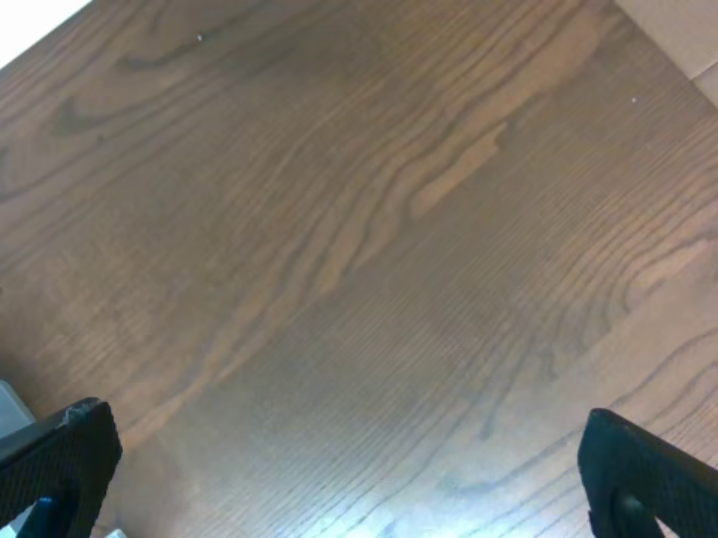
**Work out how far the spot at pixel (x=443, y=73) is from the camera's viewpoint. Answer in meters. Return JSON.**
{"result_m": 0.438}

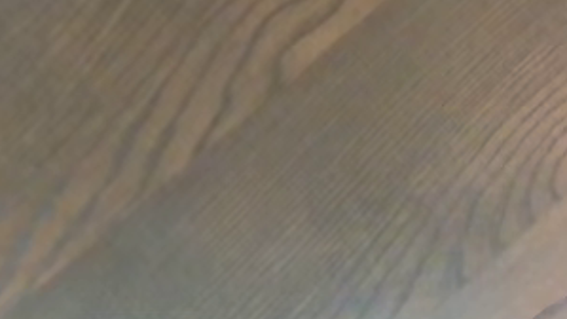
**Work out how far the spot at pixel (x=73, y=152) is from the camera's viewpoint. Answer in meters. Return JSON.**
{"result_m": 0.403}

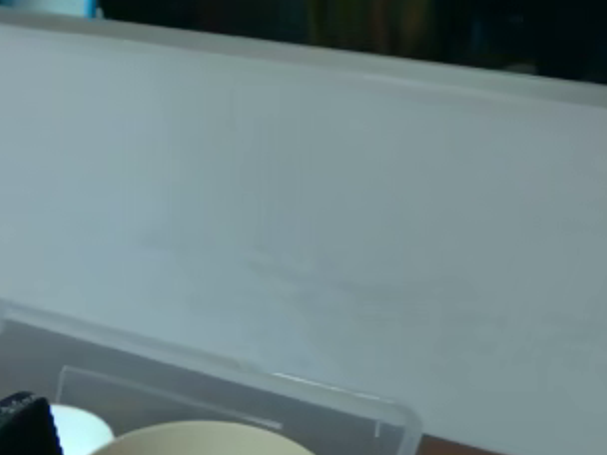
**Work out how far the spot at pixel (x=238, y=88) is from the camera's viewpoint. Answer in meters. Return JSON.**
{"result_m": 0.669}

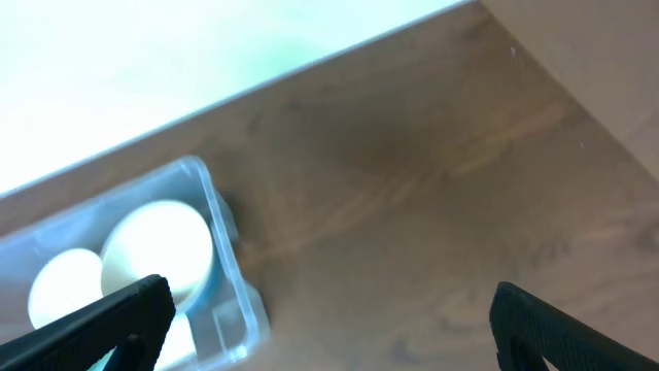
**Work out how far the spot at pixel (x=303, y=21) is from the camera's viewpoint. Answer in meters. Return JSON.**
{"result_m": 0.590}

